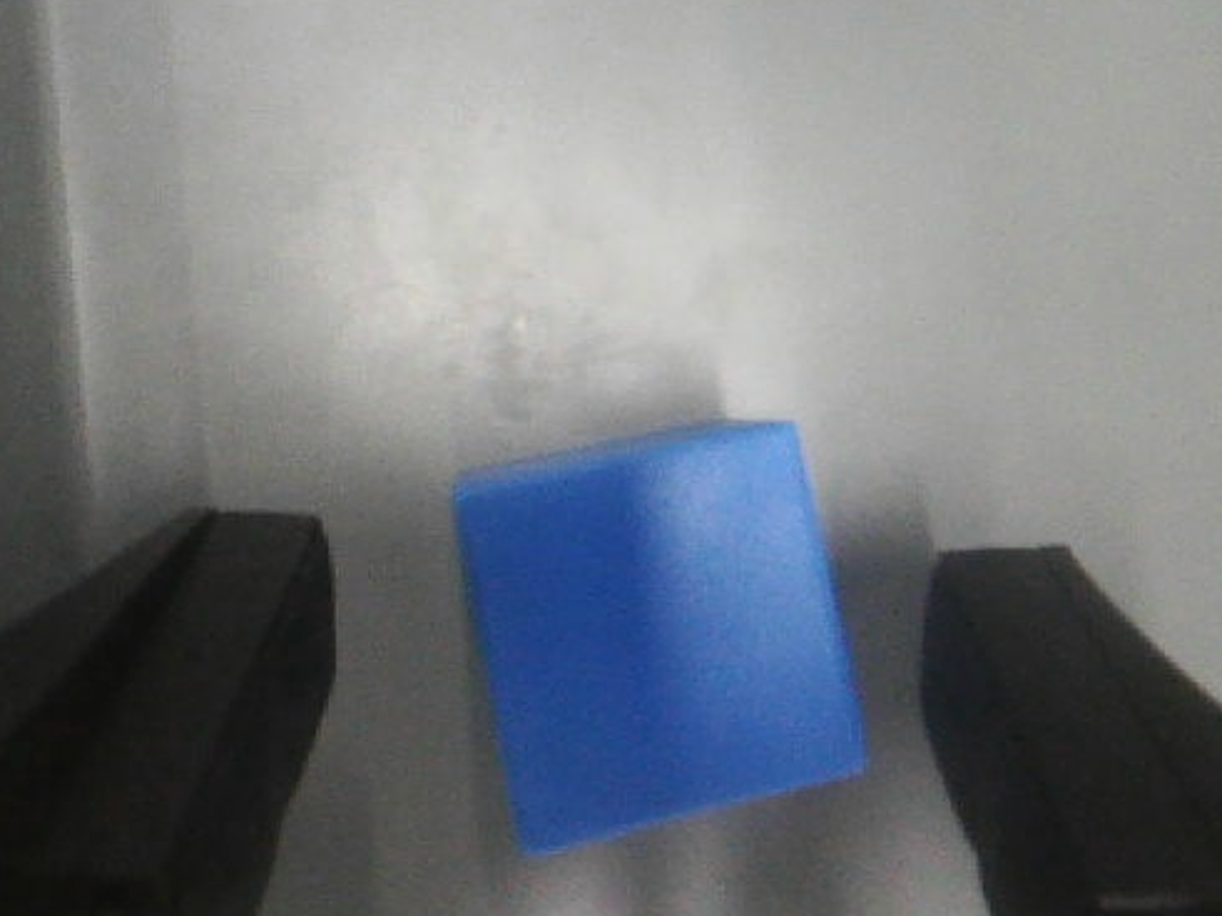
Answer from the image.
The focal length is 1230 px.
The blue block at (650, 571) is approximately 3.5 cm in width.
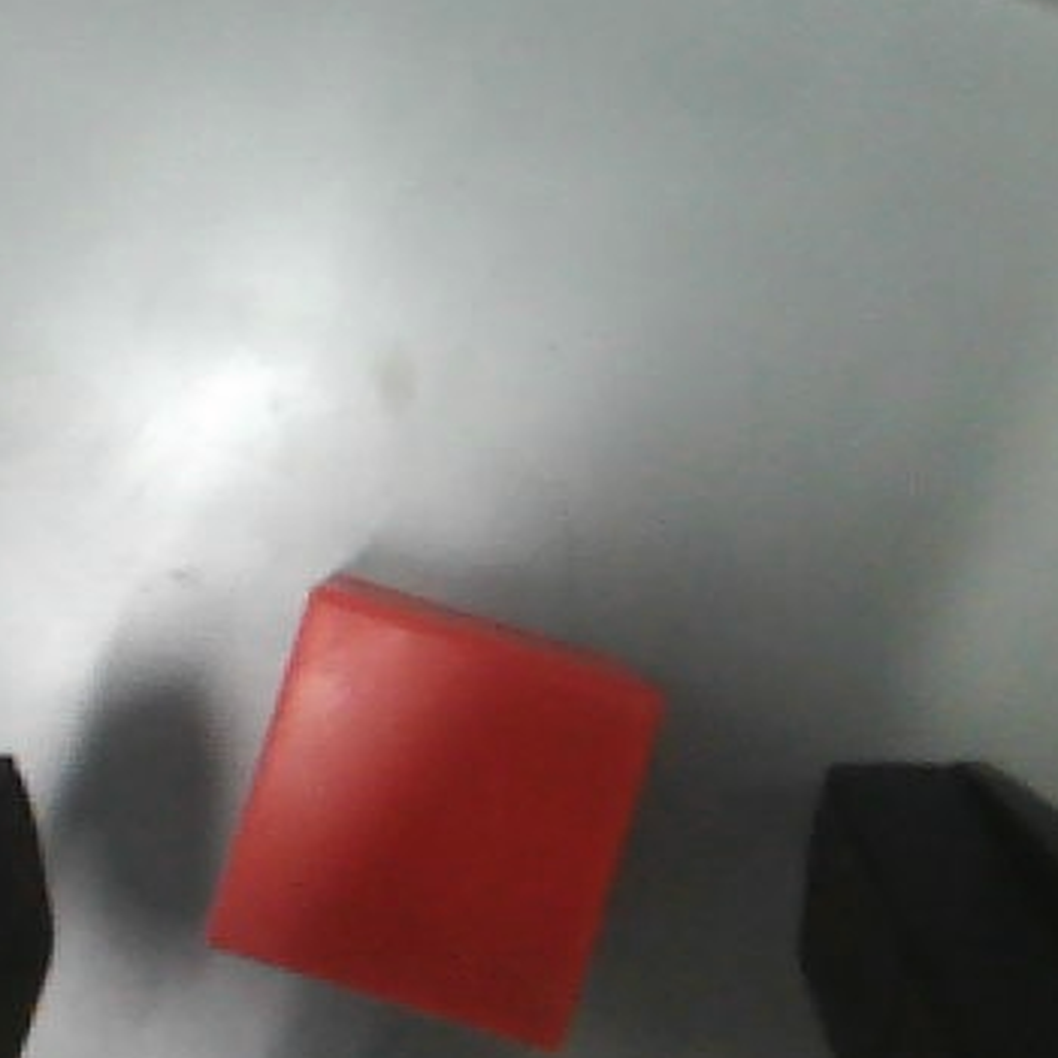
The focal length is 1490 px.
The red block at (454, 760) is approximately 3.3 cm in width.
